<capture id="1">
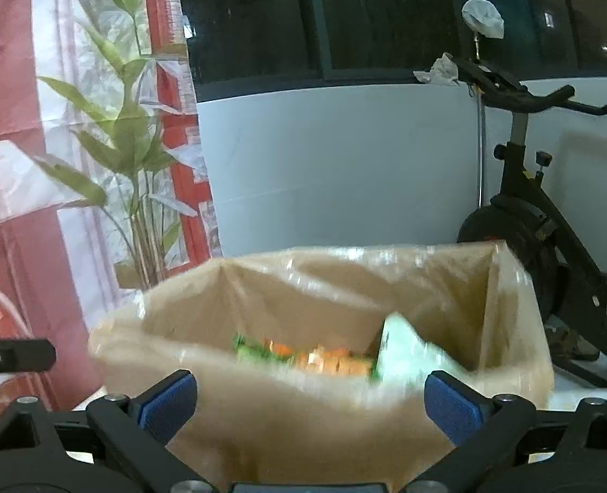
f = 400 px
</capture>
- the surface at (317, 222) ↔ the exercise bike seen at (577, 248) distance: 81.9 centimeters
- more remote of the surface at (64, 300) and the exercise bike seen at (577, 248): the exercise bike seen at (577, 248)
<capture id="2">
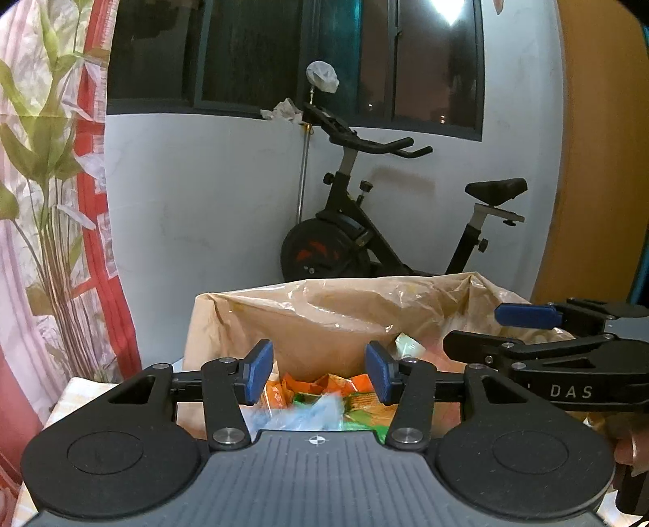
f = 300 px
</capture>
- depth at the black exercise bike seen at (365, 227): 124.1 centimeters
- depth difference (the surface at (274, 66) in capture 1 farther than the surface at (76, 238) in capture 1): 71.5 centimeters
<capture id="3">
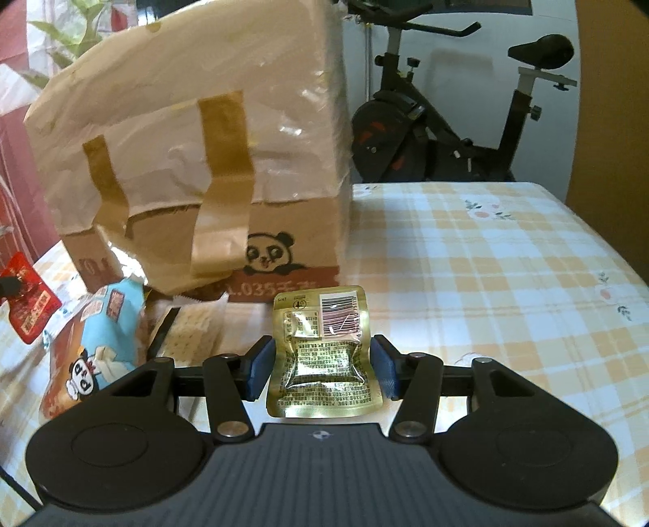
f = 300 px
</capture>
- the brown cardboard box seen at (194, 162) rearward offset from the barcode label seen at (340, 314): 3.0 centimeters
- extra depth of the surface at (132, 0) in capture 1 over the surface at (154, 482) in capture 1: 59.4 centimeters
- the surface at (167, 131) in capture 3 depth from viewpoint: 15.5 centimeters
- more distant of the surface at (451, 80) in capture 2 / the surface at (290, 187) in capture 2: the surface at (290, 187) in capture 2
